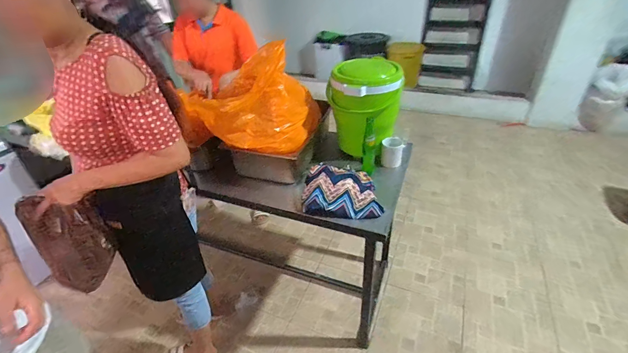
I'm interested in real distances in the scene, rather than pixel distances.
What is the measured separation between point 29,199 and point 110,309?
98.9 cm

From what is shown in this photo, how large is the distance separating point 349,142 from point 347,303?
85.7 cm

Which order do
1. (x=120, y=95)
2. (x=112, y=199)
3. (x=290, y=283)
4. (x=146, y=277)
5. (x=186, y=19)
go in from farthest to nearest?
(x=290, y=283)
(x=186, y=19)
(x=146, y=277)
(x=112, y=199)
(x=120, y=95)

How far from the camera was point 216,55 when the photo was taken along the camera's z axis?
157.7cm

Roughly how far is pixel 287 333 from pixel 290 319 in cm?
7.0

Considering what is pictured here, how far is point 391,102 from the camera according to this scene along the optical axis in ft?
3.726

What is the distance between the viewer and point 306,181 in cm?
119.1

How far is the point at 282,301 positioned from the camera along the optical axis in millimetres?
1657

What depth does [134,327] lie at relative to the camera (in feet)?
5.141

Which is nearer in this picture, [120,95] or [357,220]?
[120,95]

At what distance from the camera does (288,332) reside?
1.533 meters

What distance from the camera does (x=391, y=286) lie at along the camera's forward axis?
5.582ft

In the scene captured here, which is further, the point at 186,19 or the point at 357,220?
the point at 186,19

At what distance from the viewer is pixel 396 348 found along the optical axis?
4.702ft

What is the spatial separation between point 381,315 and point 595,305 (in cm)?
104.1

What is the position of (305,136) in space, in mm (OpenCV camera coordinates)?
(-31, -153, 1218)

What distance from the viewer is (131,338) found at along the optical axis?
4.953ft

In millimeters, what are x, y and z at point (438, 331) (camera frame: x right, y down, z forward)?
(588, 731, 1495)

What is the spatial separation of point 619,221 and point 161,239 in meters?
2.539

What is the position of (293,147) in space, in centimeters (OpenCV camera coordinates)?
(-7.3, -10.2, 112.5)

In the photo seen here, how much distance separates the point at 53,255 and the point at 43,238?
54 millimetres

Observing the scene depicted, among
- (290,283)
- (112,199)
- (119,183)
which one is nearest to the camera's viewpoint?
(119,183)

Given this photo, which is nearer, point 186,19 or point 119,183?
point 119,183
